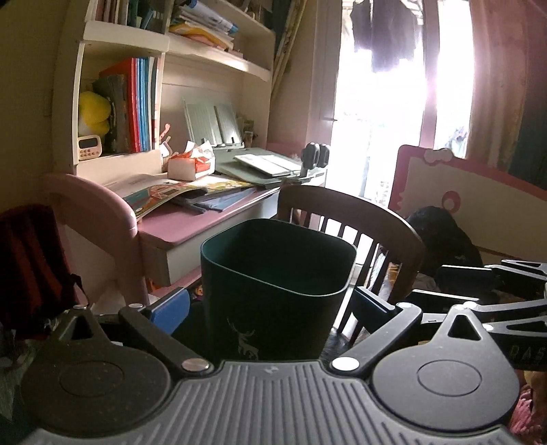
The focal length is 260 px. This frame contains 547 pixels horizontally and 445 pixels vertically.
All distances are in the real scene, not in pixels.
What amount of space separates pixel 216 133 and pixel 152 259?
76.2cm

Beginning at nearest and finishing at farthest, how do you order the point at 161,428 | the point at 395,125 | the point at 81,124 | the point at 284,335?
the point at 161,428
the point at 284,335
the point at 81,124
the point at 395,125

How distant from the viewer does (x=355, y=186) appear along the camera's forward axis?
61.60 inches

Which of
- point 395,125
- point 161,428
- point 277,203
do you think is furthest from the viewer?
point 395,125

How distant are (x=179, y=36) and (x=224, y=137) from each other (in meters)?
0.50

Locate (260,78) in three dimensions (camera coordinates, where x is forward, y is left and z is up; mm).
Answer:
(1180, 56, 775)

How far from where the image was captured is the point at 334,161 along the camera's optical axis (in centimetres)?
152.6

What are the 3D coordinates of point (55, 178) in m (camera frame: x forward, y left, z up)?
(0.485, 0.564, 0.126)

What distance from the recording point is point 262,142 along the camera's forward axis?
4.567ft

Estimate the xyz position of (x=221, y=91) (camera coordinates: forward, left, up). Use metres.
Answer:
(1.183, 0.257, 0.701)

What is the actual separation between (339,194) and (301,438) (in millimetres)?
638

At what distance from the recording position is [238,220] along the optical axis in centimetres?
59.5

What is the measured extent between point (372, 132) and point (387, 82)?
369 millimetres

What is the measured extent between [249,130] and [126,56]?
869 mm

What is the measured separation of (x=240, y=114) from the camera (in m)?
1.36

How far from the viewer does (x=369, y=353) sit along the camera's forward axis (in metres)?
0.06

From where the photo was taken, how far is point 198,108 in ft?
3.12

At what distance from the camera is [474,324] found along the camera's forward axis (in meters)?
0.07

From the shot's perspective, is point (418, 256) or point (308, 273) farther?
point (308, 273)

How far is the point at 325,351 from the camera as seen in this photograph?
22.22 inches

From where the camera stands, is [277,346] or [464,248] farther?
[464,248]

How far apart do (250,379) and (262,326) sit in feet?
0.94

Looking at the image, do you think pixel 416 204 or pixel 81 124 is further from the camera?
pixel 416 204
